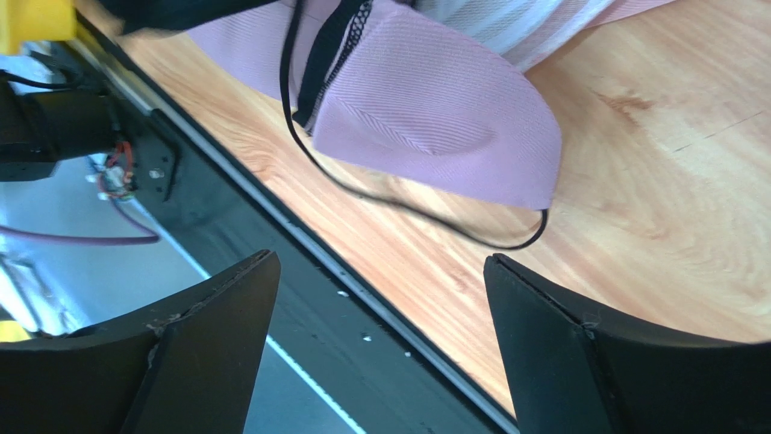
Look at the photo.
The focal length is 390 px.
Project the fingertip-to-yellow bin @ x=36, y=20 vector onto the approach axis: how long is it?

281 millimetres

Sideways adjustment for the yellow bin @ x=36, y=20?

Left: 315 millimetres

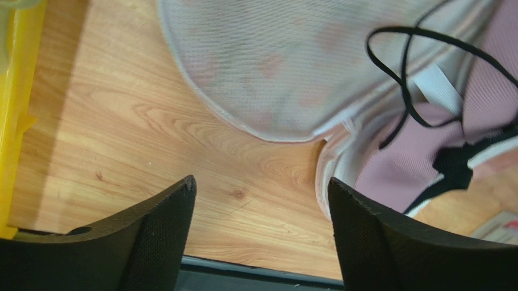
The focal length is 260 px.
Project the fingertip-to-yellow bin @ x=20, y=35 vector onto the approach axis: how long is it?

29 millimetres

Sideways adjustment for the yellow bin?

Left: 105 millimetres

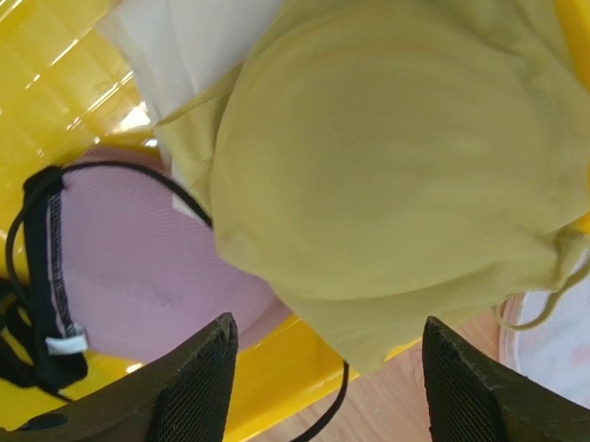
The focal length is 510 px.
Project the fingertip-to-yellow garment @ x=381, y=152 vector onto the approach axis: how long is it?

65 millimetres

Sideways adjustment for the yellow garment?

Right: 18 millimetres

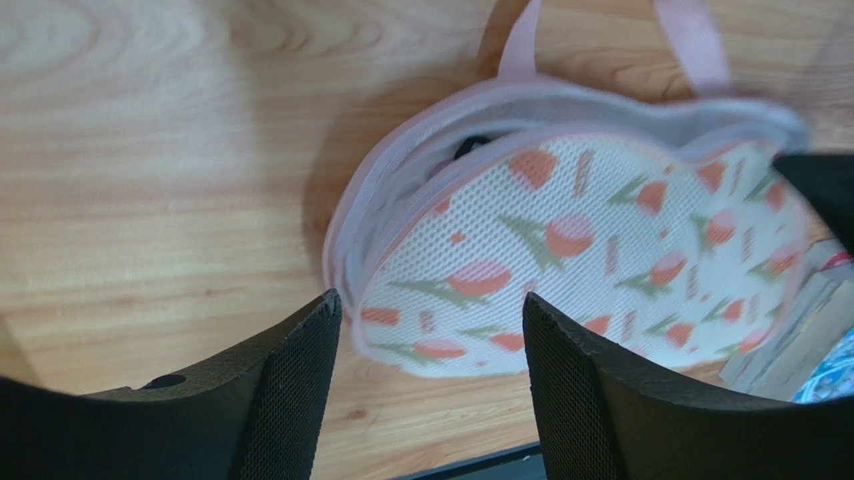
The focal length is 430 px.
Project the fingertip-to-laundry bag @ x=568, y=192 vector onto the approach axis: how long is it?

63 millimetres

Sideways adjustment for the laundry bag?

Right: 61 millimetres

